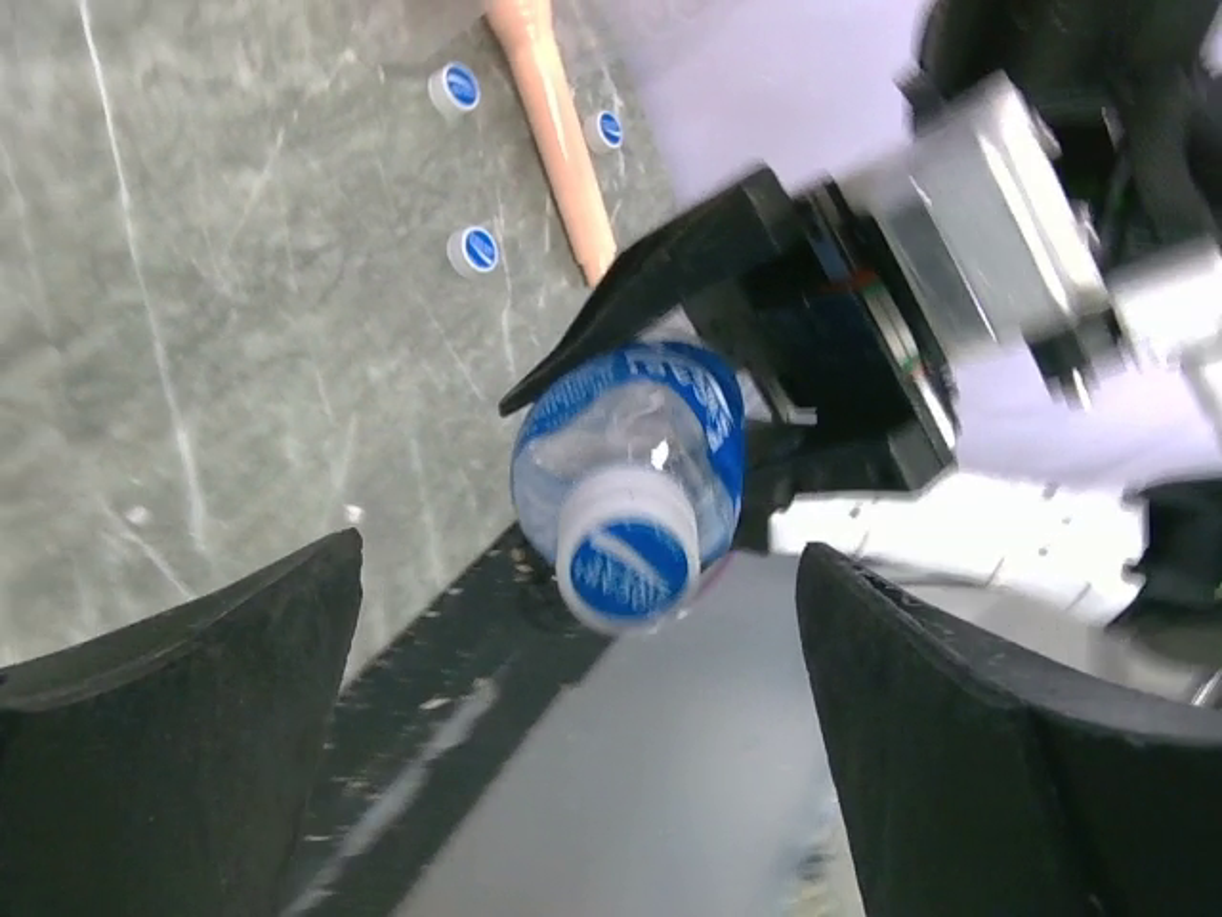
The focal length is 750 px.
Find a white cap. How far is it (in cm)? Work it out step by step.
Location: (625, 539)
Opposite edges: (628, 467), (628, 631)
Apparent size = 631 - 467 = 164 px
Physical size ≈ 3.4 cm
Distance = focal length · physical size / apparent size = 750 · 3.4 / 164 = 15.5 cm
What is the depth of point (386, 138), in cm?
44.5
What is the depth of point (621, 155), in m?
0.617
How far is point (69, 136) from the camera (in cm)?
32.2
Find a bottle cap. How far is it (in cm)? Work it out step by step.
Location: (472, 249)
Opposite edges: (473, 226), (473, 276)
Apparent size = 276 - 226 = 50 px
Physical size ≈ 3.1 cm
Distance = focal length · physical size / apparent size = 750 · 3.1 / 50 = 46.5 cm
